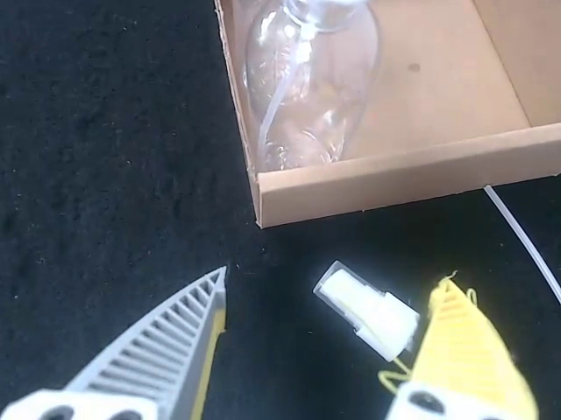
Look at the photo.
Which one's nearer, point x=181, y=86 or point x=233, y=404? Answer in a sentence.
Point x=181, y=86 and point x=233, y=404 differ in depth, and the closer of them is point x=233, y=404.
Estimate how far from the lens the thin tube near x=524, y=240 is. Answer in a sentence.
The thin tube near x=524, y=240 lies at roughly 194 millimetres from the camera.
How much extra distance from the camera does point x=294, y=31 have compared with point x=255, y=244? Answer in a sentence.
In this image, point x=294, y=31 is behind point x=255, y=244 by roughly 33 millimetres.
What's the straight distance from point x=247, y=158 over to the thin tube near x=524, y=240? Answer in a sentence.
Measured in 3D, the distance from point x=247, y=158 to the thin tube near x=524, y=240 is 140 millimetres.
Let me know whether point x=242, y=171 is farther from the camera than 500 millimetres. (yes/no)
no
